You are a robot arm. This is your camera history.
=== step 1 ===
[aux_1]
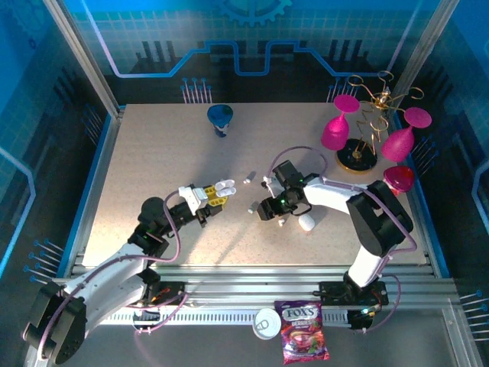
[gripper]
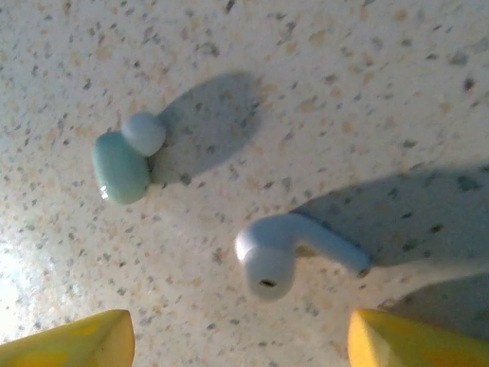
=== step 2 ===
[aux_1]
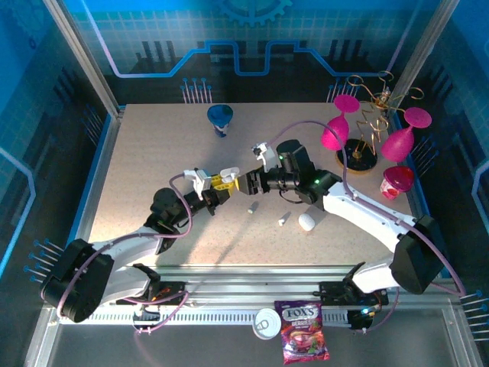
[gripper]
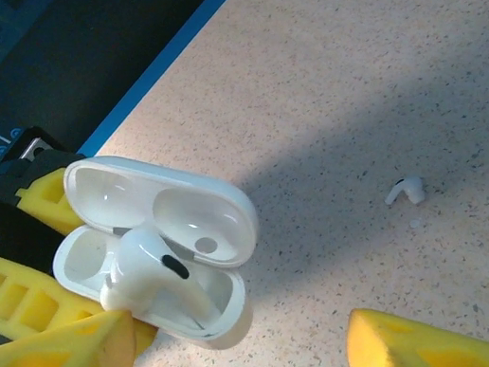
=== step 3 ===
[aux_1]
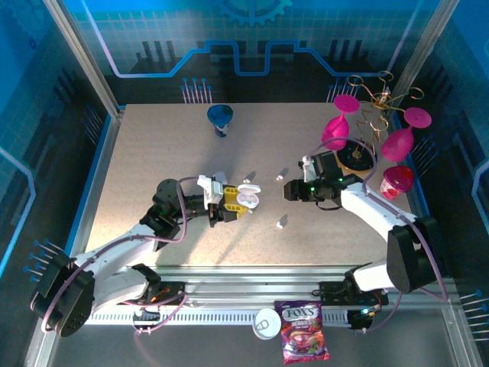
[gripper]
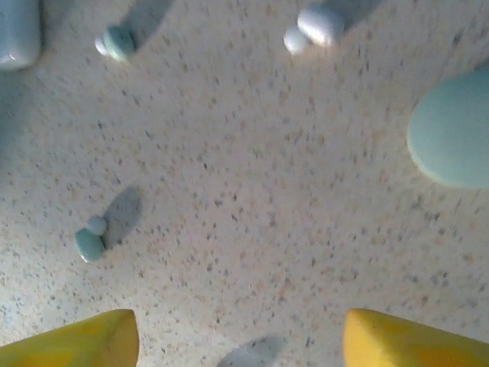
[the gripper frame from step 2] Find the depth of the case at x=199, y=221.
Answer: I'd estimate 3.8 inches.
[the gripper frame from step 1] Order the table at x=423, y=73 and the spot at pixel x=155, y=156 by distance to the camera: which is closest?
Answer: Closer: the table at x=423, y=73
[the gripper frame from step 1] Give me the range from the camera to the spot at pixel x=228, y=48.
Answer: 3.9 inches.
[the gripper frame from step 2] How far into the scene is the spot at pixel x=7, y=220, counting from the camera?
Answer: I'd estimate 5.9 inches.
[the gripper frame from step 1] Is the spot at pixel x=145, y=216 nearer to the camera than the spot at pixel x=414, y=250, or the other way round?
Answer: The spot at pixel x=414, y=250 is closest.
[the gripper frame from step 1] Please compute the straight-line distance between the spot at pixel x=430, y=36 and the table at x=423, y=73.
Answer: It comes to 0.3 inches.
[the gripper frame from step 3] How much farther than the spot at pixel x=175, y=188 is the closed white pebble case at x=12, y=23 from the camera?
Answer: That's about 1.5 inches.
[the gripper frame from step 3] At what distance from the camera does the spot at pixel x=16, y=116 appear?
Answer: The depth is 10.5 inches.
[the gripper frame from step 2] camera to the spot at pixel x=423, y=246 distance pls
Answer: Depth: 11.2 inches.
